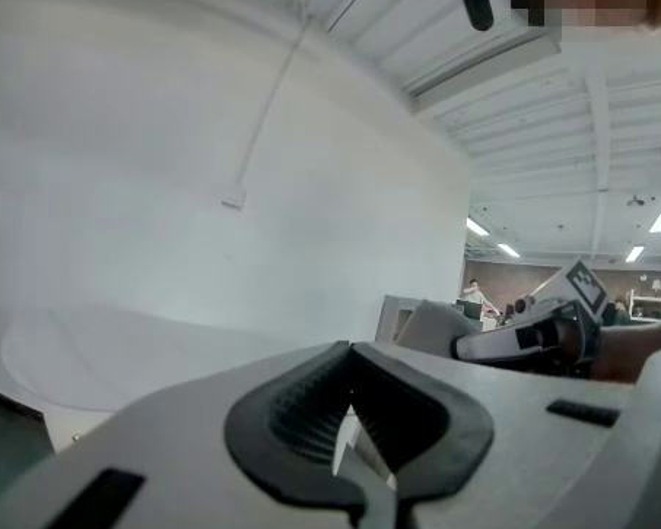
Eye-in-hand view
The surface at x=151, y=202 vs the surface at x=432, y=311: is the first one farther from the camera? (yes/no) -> yes
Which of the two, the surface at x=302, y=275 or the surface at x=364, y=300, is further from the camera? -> the surface at x=364, y=300
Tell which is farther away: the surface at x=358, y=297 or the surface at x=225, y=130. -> the surface at x=358, y=297
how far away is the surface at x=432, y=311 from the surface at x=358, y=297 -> 112.4 centimeters
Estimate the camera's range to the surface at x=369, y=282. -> 133.6 centimeters
